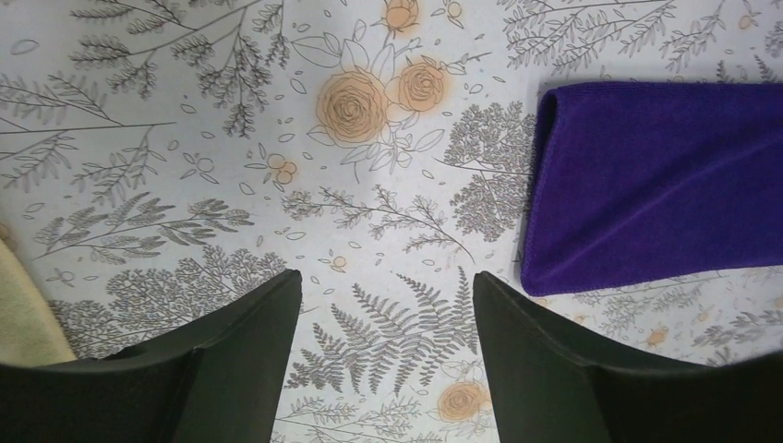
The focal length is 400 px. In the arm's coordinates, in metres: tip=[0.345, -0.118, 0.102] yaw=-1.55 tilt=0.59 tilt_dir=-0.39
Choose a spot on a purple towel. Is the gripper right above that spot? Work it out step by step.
Purple towel: pixel (659, 188)
Where the gripper would land: (347, 205)
Error right in the image ≈ 0.220 m
Error up in the image ≈ 0.000 m
Image right, in the arm's axes = (cos(yaw), sin(yaw)) = (cos(-1.55), sin(-1.55)) = (0.021, -1.000)
Image up, in the arm's axes = (-sin(yaw), cos(yaw)) = (1.000, 0.021)
Move = error right * image right + error up * image up = 0.220 * (0.021, -1.000) + 0.000 * (1.000, 0.021) = (0.005, -0.220) m
Target = tip + move = (0.345, -0.118) + (0.005, -0.220) = (0.350, -0.338) m
Length of the move = sqrt(0.005^2 + (-0.220)^2) = 0.220 m
Lined up (within 0.02 m)? 0.220 >= 0.02, so no
